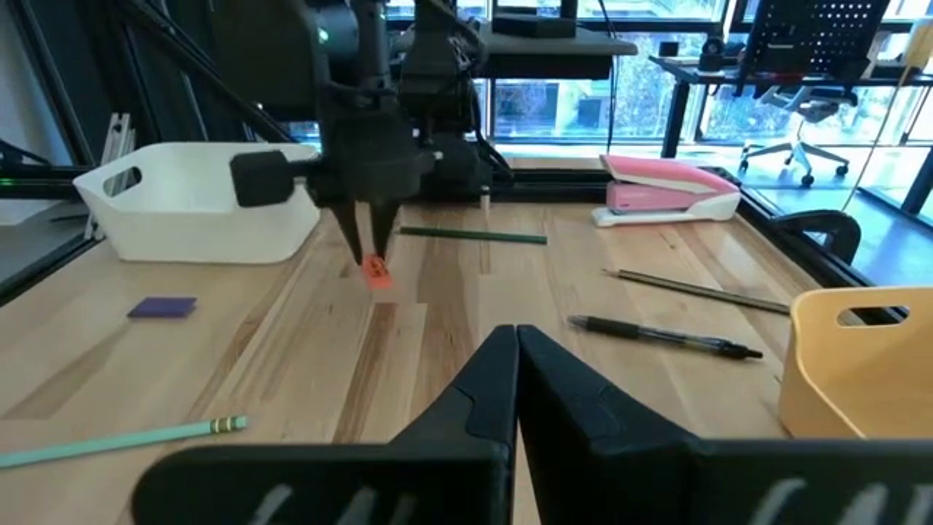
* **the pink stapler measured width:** 7 cm
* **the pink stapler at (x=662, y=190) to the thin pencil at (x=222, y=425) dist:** 47 cm
